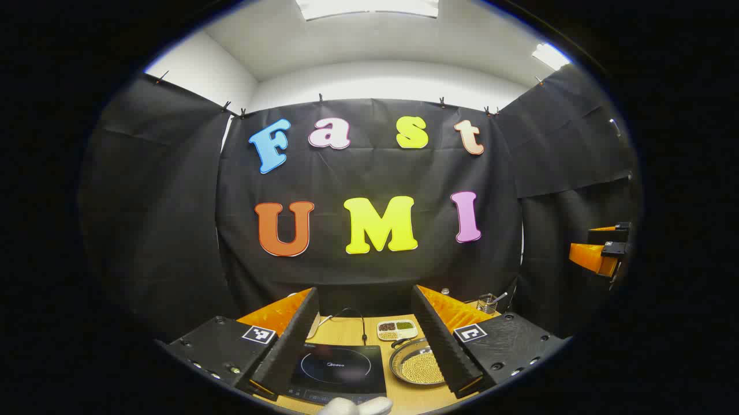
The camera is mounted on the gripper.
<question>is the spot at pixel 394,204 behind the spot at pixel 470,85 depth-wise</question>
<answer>no</answer>
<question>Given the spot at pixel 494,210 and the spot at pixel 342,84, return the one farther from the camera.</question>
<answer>spot at pixel 342,84</answer>
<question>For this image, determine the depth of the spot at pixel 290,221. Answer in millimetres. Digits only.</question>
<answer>809</answer>
